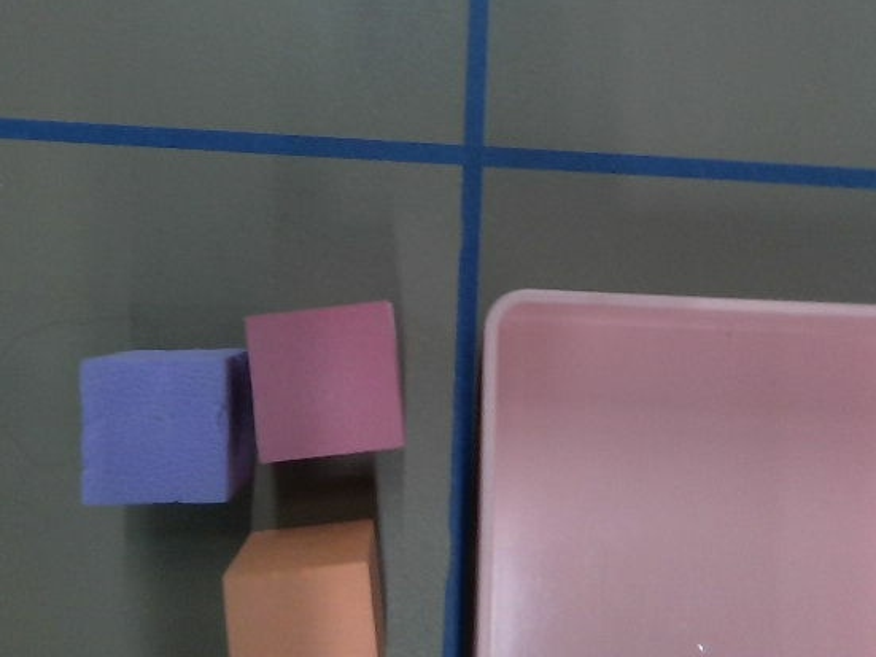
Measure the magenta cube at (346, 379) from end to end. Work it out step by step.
Actual size ≈ 5.6 cm
Edges: (252, 389), (398, 374)
Apparent size = √((398 - 252)² + (389 - 374)²) = 147 px
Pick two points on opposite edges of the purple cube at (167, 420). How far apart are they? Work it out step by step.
Actual size ≈ 5.6 cm
Edges: (166, 351), (169, 501)
Apparent size = √((169 - 166)² + (501 - 351)²) = 150 px
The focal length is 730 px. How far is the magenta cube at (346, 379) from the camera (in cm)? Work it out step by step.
Distance = focal length · actual size / apparent size = 730 · 5.6 / 147 = 27.8 cm
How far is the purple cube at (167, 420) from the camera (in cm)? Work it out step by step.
Distance = focal length · actual size / apparent size = 730 · 5.6 / 150 = 27.3 cm
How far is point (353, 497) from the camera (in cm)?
33.9
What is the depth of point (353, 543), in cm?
30.2
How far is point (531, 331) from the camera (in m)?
0.343
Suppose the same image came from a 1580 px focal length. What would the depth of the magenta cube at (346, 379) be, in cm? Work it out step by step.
Distance = focal length · actual size / apparent size = 1580 · 5.6 / 147 = 60.2 cm
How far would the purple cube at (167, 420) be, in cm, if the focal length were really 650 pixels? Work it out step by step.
Distance = focal length · actual size / apparent size = 650 · 5.6 / 150 = 24.3 cm
